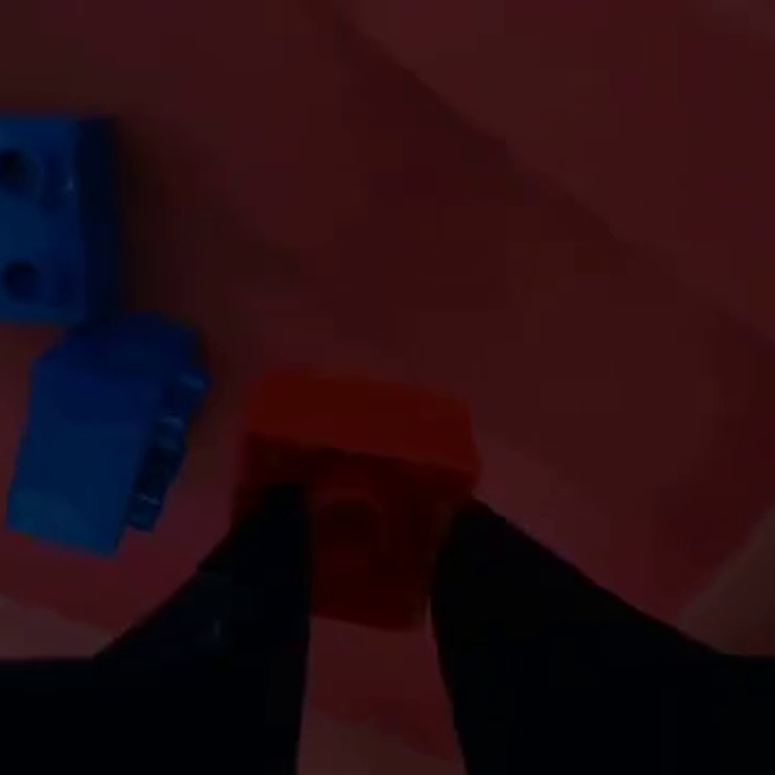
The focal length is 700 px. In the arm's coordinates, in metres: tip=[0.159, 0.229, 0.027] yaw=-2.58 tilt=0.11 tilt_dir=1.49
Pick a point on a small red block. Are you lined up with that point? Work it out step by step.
Small red block: pixel (351, 466)
Going straight down, the gripper lands at: (372, 509)
Offset right in the image ~ -0.003 m
Offset up in the image ~ 0.012 m
Image right, in the arm's axes = (cos(yaw), sin(yaw)) = (cos(-2.58), sin(-2.58)) = (-0.846, -0.533)
Image up, in the arm's axes = (-sin(yaw), cos(yaw)) = (0.533, -0.846)
Move = offset right * image right + offset up * image up = -0.003 * (-0.846, -0.533) + 0.012 * (0.533, -0.846) = (0.009, -0.009) m
Goal = tip + move = (0.159, 0.229) + (0.009, -0.009) = (0.168, 0.220) m
Distance to move = sqrt(0.009**2 + (-0.009)**2) = 0.013 m
Lined up (within 0.02 m)? 0.013 < 0.02, so yes
